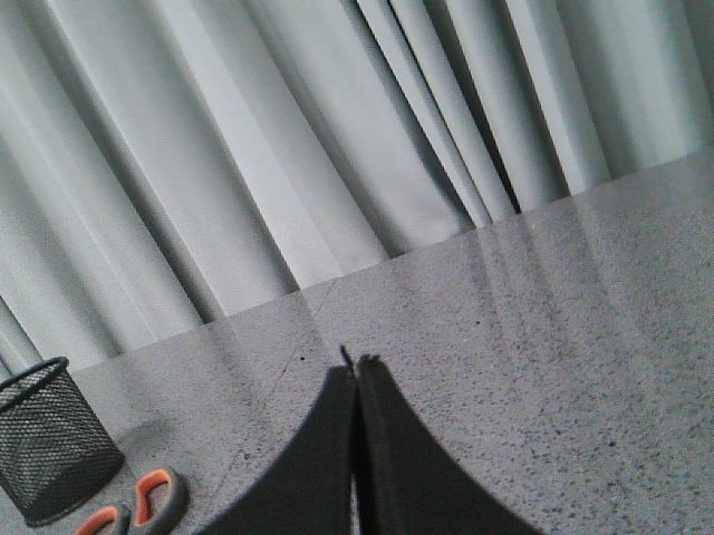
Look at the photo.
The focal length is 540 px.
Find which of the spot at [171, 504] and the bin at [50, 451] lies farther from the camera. the bin at [50, 451]
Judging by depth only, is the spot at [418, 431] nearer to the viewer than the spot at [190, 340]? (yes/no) yes
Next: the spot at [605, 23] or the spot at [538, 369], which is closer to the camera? the spot at [538, 369]
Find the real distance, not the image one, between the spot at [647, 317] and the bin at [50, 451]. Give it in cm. around 43.7 centimeters
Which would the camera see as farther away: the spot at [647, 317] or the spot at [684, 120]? the spot at [684, 120]
